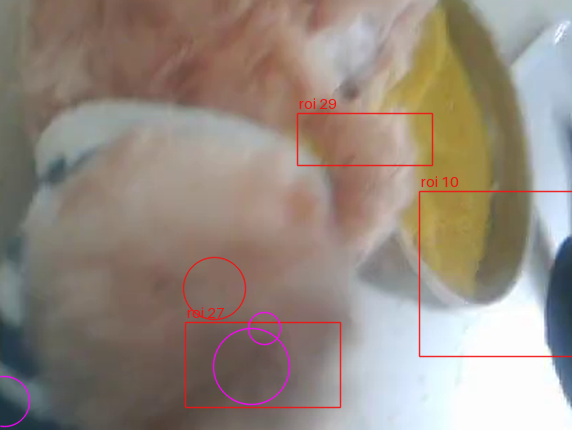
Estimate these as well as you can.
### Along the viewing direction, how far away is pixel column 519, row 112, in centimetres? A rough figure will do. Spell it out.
thirty-five centimetres

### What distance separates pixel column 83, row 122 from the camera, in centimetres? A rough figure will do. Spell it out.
fourteen centimetres

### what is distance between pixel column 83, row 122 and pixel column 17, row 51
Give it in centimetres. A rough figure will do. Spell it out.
ten centimetres

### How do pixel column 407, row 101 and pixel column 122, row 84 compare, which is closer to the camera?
pixel column 122, row 84

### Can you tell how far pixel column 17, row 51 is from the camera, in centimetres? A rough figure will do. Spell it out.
twenty-three centimetres

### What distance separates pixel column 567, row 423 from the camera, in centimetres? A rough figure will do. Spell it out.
forty-seven centimetres

